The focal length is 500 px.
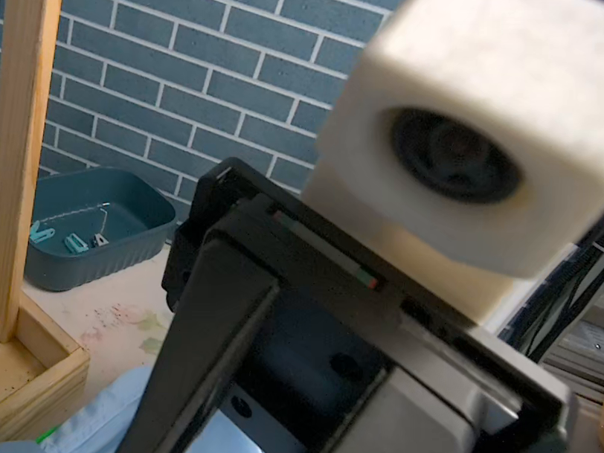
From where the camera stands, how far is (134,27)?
2.186ft

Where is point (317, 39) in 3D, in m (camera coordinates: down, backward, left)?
(-0.229, -0.680, -0.012)

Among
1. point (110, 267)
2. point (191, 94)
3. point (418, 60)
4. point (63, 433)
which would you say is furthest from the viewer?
point (191, 94)

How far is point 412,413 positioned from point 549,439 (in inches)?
1.32

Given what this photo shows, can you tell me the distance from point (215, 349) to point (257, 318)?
1.3 cm

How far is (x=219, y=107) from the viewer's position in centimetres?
72.1

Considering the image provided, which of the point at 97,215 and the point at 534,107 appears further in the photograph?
the point at 97,215

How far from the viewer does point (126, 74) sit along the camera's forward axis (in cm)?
69.7

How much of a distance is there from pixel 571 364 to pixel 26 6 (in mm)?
931

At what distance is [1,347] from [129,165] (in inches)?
14.42

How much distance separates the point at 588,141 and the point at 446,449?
67mm

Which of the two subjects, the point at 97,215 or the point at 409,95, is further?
the point at 97,215

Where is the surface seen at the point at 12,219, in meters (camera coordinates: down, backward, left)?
(-0.005, -0.401, 0.261)

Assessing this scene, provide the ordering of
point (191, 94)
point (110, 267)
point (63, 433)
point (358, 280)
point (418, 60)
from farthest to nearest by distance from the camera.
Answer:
point (191, 94)
point (110, 267)
point (63, 433)
point (358, 280)
point (418, 60)

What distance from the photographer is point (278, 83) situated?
706 millimetres

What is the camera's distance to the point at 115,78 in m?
0.699

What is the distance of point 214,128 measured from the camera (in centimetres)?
73.6

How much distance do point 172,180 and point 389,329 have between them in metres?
0.698

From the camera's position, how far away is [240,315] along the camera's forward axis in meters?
0.116

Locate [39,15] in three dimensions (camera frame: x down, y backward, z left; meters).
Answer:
(-0.142, -0.315, 0.186)

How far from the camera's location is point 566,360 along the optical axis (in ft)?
3.122

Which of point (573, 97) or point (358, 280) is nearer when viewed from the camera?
point (573, 97)

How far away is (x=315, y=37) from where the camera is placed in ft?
2.227
